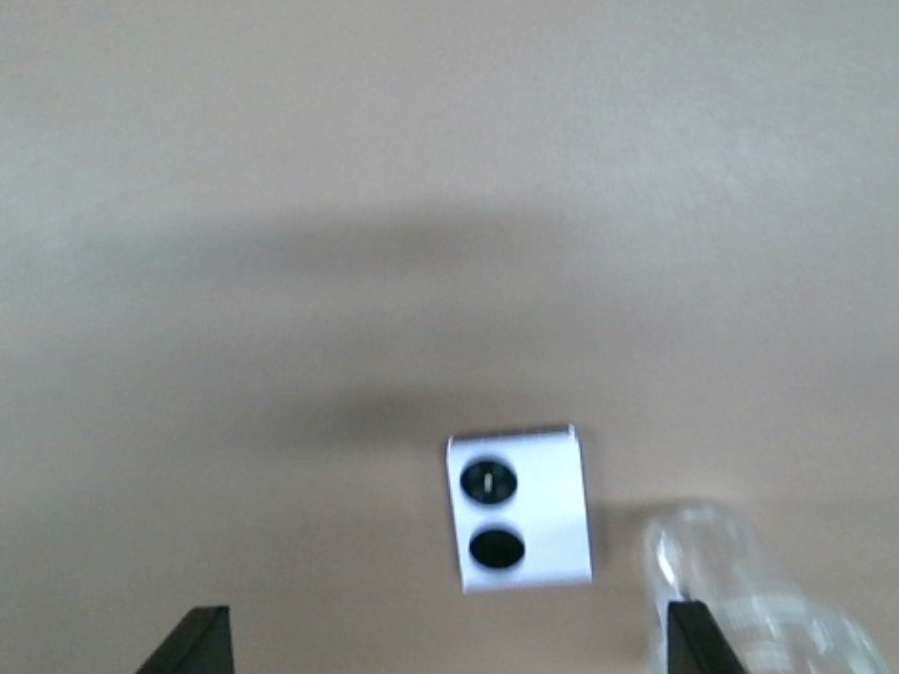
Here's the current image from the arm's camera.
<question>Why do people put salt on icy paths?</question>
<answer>To melt the ice</answer>
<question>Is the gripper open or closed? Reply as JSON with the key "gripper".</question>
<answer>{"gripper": "open"}</answer>
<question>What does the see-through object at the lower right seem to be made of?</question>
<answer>Clear plastic or glass</answer>
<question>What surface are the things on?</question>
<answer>They are on a plain, smooth, beige-brown surface.</answer>
<question>Is the spot at pixel (522, 508) less than 6.2 inches away from the gripper tips or not?</question>
<answer>No</answer>
